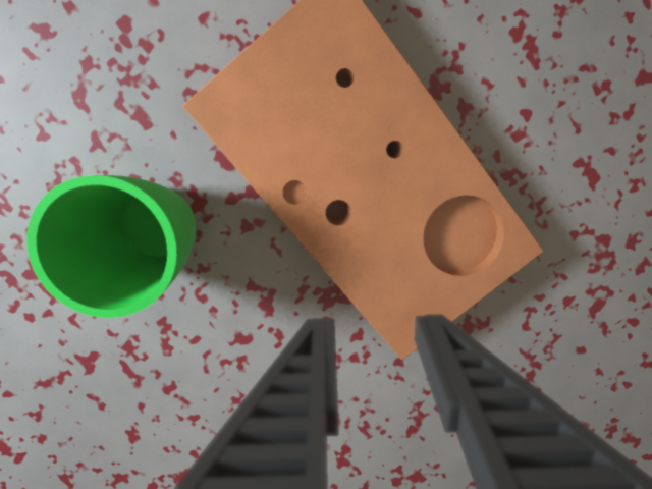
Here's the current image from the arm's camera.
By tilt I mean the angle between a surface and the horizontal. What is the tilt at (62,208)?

87°

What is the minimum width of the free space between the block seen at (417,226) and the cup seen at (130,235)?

32 mm

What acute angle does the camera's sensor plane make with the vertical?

78°

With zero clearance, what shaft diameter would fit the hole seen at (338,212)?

14 mm

